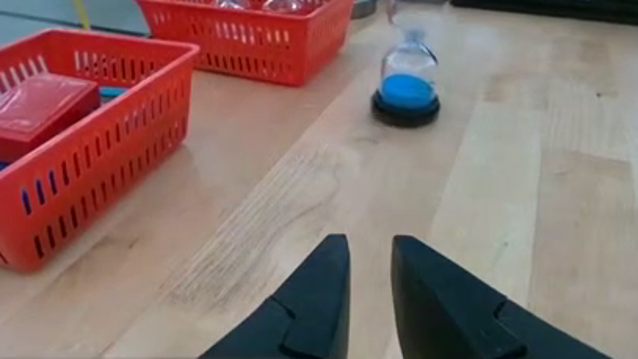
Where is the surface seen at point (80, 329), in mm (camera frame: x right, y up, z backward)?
(-89, -56, -190)

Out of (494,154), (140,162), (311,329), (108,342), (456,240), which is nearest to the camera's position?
(311,329)

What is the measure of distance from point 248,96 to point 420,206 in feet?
0.54

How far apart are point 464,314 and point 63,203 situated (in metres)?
0.20

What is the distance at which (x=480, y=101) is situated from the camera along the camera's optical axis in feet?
1.16

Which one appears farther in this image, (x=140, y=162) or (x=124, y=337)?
(x=140, y=162)

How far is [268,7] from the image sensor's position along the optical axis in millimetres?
406

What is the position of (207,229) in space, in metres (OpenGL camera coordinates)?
(-0.052, -0.023, -0.239)

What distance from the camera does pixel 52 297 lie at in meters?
0.20

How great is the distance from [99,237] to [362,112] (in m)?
0.18

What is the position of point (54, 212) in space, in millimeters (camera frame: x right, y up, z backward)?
(-113, -14, -216)

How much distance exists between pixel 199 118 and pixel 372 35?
20.6 centimetres

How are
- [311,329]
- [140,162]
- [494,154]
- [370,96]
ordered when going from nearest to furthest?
[311,329]
[140,162]
[494,154]
[370,96]

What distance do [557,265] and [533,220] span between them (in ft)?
0.11

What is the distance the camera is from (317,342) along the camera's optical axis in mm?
63

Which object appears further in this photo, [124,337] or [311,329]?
[124,337]

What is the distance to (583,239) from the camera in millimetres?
232

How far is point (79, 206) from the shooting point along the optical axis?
231 millimetres

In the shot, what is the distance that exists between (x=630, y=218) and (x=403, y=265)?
20.4 cm

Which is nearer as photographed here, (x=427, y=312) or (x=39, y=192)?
(x=427, y=312)

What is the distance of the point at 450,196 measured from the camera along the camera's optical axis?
261mm

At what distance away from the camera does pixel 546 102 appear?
34.9 centimetres

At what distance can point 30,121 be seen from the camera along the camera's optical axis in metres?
0.23
